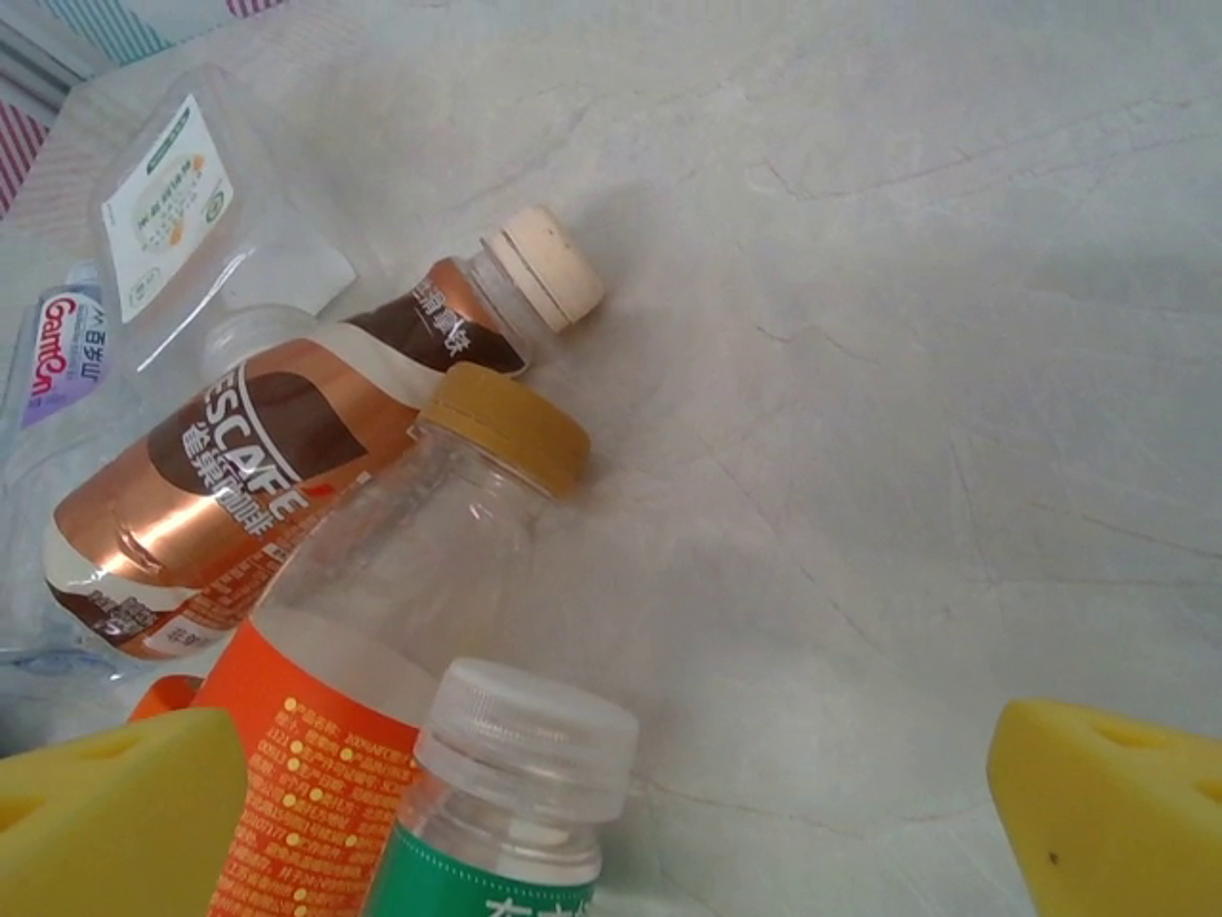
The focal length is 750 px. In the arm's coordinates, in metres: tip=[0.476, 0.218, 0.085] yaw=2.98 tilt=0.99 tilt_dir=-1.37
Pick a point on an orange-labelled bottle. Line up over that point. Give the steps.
Orange-labelled bottle: pixel (365, 652)
Spot straight below the gripper: (783, 768)
Offset right in the picture ≈ -0.070 m
Offset up in the picture ≈ 0.022 m
Picture right, in the arm's axes = (cos(yaw), sin(yaw)) = (cos(2.98), sin(2.98)) = (-0.987, 0.161)
Picture up, in the arm's axes = (-sin(yaw), cos(yaw)) = (-0.161, -0.987)
Move = offset right * picture right + offset up * picture up = -0.070 * (-0.987, 0.161) + 0.022 * (-0.161, -0.987) = (0.066, -0.033) m
Target = tip + move = (0.476, 0.218) + (0.066, -0.033) = (0.542, 0.185) m
Distance to move = sqrt(0.066^2 + (-0.033)^2) = 0.074 m
Lined up to begin with (within 0.02 m)? 0.074 >= 0.02, so no
